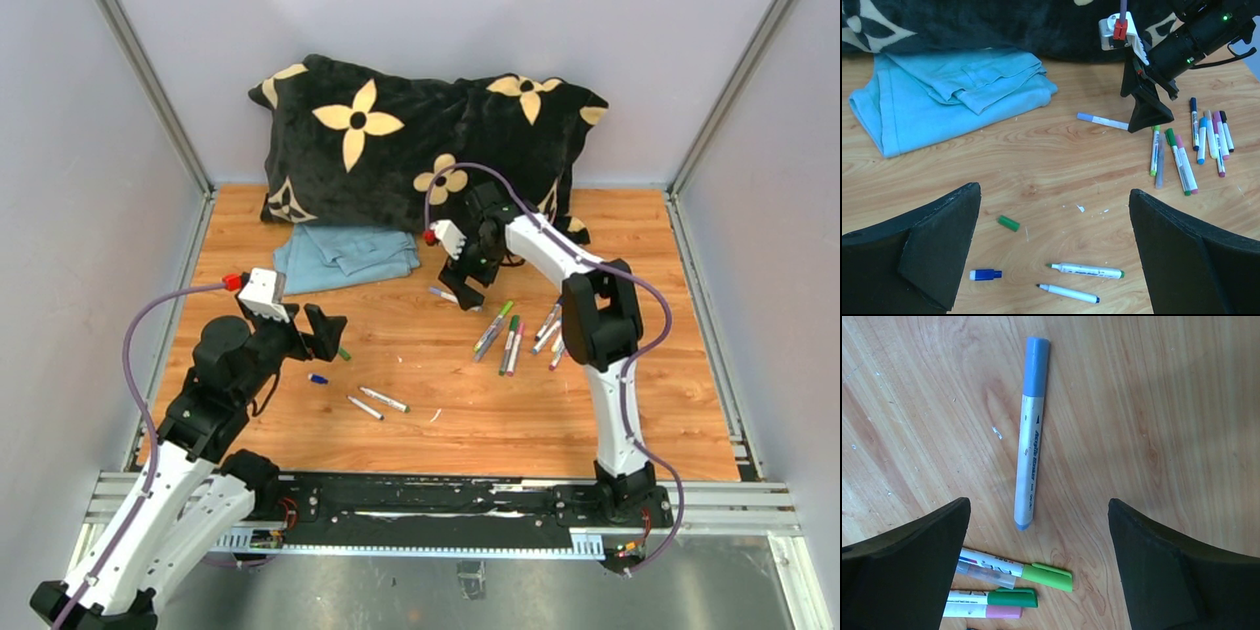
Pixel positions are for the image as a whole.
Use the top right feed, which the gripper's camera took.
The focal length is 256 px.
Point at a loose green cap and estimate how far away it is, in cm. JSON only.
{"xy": [1008, 222], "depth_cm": 36.0}
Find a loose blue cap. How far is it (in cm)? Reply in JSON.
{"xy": [985, 275], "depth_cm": 32.0}
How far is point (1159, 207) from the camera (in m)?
0.108
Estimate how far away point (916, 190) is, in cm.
36.0
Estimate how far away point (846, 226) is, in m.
0.321
